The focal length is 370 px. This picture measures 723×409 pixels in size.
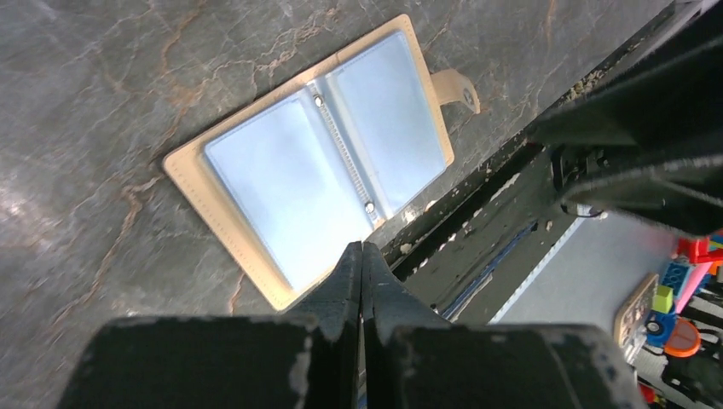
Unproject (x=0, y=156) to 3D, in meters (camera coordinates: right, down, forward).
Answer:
(-0.129, -0.018, 0.128)

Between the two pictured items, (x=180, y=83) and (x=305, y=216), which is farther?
(x=305, y=216)

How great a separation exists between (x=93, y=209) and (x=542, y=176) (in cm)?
34.5

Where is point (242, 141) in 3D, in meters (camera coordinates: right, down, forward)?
(-0.057, -0.030, 0.169)

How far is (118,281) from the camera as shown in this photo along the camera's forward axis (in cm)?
15.8

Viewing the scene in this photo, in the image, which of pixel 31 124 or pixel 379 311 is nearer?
pixel 379 311

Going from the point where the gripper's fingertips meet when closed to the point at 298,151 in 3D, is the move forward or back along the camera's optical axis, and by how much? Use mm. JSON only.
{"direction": "forward", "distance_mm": 37}

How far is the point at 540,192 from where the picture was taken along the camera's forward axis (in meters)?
0.35

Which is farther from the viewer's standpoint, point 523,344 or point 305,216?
point 305,216

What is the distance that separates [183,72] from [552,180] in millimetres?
335

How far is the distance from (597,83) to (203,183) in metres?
0.41

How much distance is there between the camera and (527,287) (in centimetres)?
37.9

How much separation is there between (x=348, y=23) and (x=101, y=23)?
11.2cm

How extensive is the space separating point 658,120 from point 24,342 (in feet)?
1.00

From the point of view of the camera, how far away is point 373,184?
22.0 cm

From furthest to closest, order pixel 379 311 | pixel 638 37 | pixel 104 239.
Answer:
1. pixel 638 37
2. pixel 104 239
3. pixel 379 311

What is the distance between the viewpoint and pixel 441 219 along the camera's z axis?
294mm

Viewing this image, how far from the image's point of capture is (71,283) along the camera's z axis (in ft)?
0.49

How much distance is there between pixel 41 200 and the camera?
0.14 metres

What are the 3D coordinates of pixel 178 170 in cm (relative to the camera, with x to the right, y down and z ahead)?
(-8.2, -1.5, 15.9)

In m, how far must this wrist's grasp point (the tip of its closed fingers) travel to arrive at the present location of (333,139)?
0.07

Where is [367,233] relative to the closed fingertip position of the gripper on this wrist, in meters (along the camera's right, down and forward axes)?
(0.002, -0.001, 0.079)

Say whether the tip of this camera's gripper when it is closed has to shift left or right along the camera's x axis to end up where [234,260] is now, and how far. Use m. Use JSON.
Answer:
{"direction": "left", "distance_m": 0.065}

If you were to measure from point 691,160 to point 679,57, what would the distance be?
0.168 feet

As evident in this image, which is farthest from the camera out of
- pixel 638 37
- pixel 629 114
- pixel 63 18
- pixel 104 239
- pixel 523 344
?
pixel 638 37

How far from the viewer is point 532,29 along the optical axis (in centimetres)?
29.4

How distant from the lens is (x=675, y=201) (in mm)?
174
